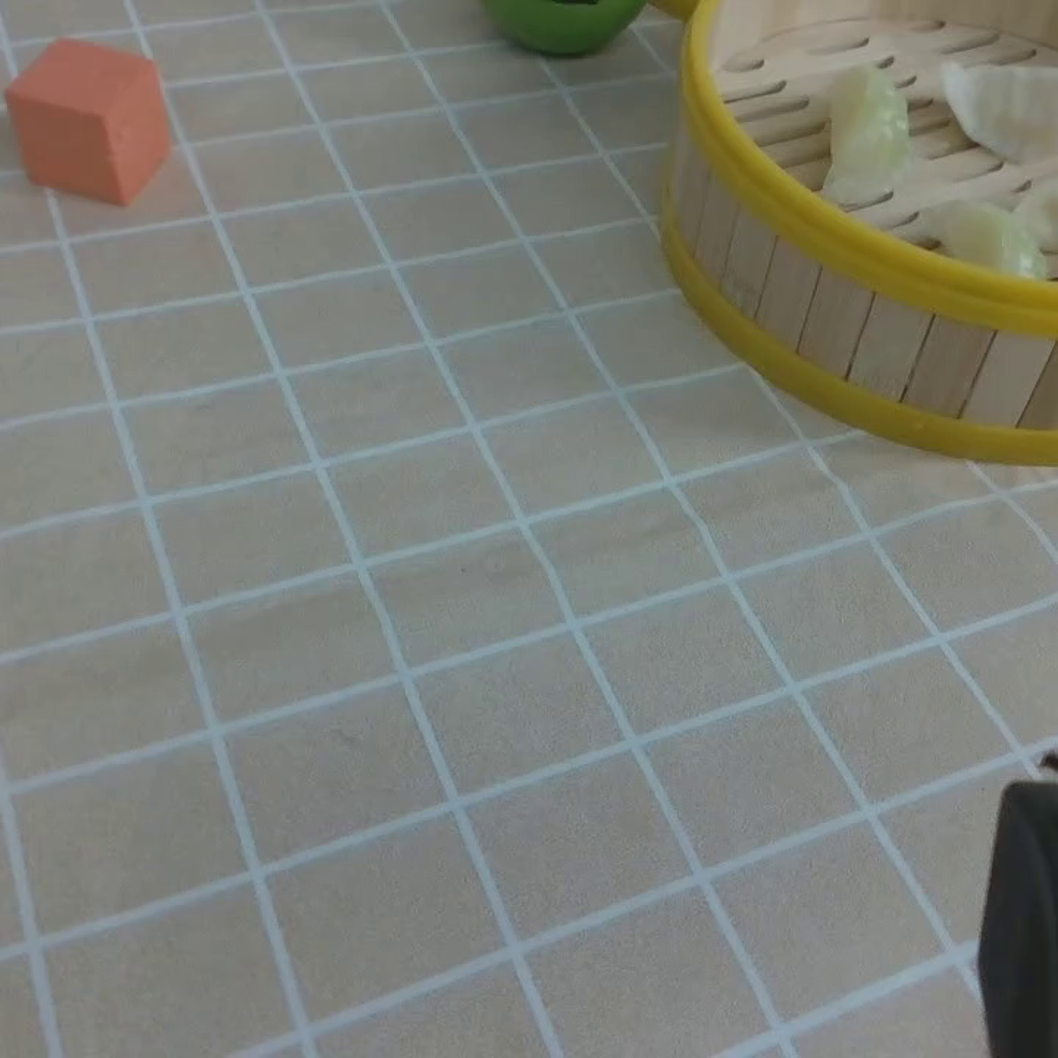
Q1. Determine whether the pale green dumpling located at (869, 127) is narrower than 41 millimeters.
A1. yep

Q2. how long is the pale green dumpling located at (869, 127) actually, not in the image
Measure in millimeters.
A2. 46 millimeters

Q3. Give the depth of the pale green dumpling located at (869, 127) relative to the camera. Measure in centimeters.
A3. 44.0 centimeters

